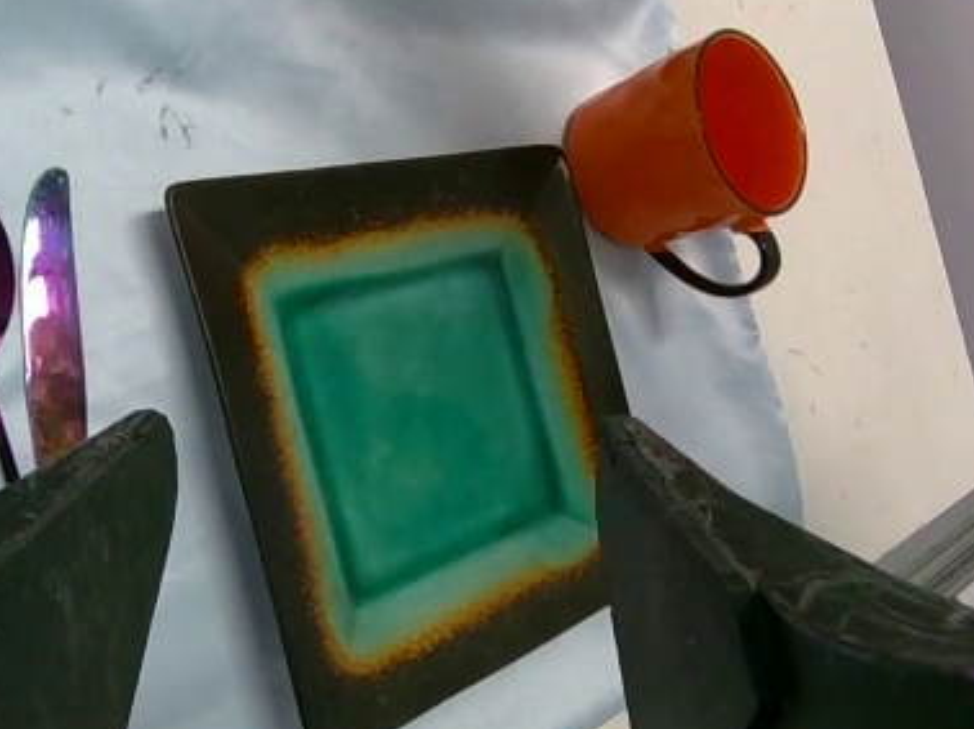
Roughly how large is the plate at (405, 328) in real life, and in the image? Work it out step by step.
Actual span ≈ 20.6 cm
Opposite edges: (362, 166), (493, 670)
Span in the image = √((493 - 362)² + (670 - 166)²) = 521 px
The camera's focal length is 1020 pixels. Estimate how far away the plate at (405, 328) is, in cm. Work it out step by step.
Distance from the camera = focal length × actual span / span in the image = 1020 × 20.6 / 521 = 40.3 cm
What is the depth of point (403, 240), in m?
0.418
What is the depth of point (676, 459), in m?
0.121
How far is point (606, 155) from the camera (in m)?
0.487
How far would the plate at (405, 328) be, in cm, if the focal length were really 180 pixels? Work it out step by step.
Distance from the camera = focal length × actual span / span in the image = 180 × 20.6 / 521 = 7.1 cm
